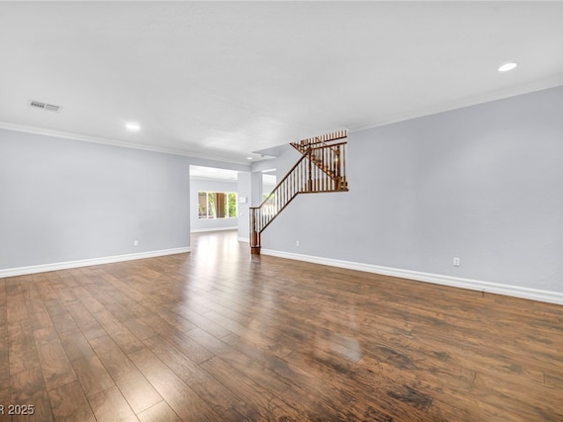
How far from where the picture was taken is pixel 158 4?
6.47 ft

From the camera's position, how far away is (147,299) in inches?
141

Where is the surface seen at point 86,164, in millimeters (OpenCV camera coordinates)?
(-4101, -982, 5711)

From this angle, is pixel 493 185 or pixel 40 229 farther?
pixel 40 229

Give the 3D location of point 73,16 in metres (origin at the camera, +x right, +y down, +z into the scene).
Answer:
(-1.62, -1.53, 2.13)

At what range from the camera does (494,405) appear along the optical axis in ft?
4.95

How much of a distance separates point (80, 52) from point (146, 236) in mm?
4699

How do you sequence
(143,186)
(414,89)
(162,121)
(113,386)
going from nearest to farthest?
(113,386), (414,89), (162,121), (143,186)

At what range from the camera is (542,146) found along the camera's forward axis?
3.06m

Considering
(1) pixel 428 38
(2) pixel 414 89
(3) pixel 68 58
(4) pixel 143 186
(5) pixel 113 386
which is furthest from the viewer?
(4) pixel 143 186

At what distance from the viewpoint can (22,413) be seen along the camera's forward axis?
5.36 ft

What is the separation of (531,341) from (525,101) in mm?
2917

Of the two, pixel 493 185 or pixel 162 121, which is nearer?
pixel 493 185

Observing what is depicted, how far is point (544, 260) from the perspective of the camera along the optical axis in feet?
10.0

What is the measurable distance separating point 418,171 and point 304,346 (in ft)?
10.9

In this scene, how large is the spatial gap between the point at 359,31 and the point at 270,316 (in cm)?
295

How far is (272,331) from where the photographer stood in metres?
2.55

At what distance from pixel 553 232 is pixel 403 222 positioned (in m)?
1.81

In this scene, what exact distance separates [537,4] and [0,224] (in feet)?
25.2

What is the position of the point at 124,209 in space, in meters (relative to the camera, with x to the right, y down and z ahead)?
(-3.62, -0.04, 6.20)

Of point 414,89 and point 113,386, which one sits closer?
point 113,386

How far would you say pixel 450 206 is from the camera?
12.4ft

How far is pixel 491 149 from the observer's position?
11.3 ft
